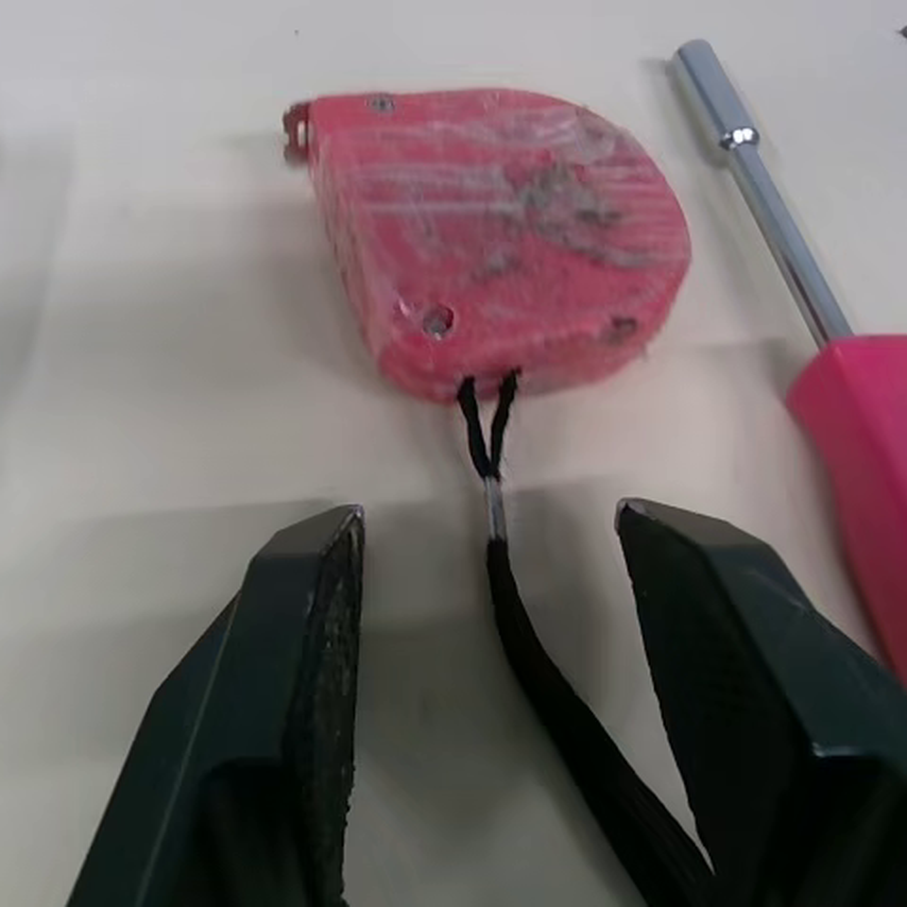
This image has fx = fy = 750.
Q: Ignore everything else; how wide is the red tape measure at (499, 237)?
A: 6 cm
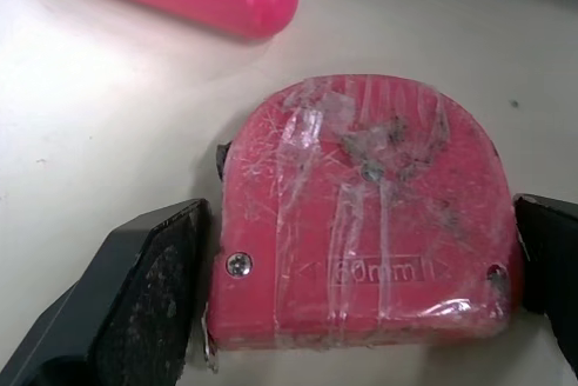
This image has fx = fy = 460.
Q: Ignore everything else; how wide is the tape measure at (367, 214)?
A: 6 cm
